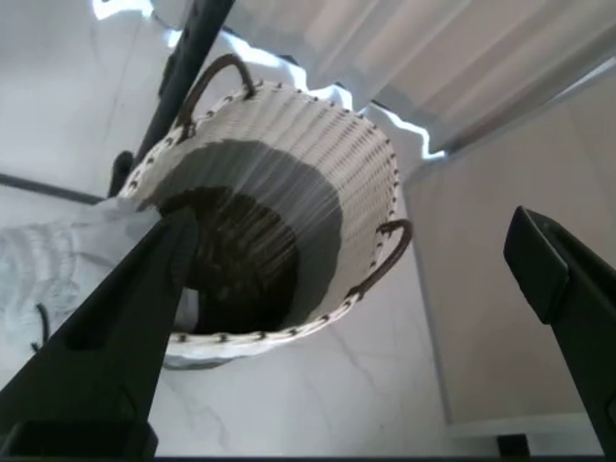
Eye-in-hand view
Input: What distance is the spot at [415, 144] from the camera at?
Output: approx. 161.1 cm
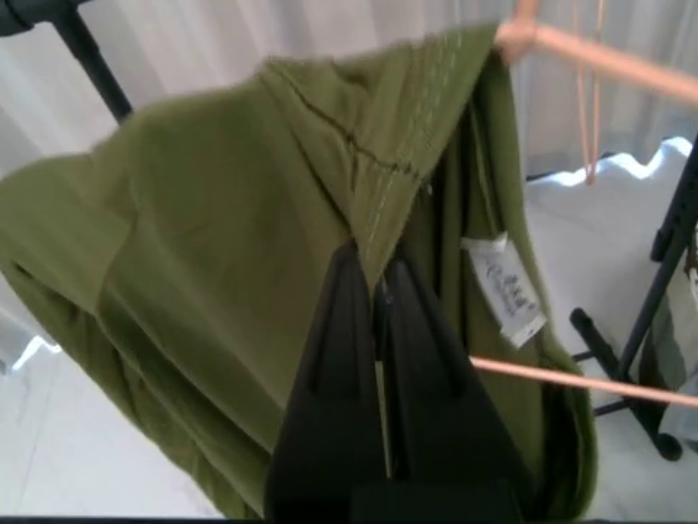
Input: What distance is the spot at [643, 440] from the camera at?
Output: approx. 108.8 cm
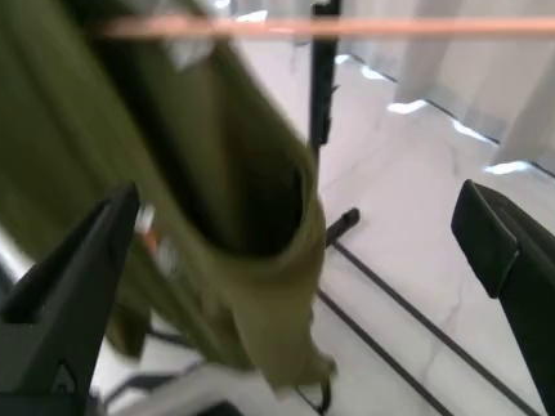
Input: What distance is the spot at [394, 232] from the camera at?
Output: approx. 125.7 cm
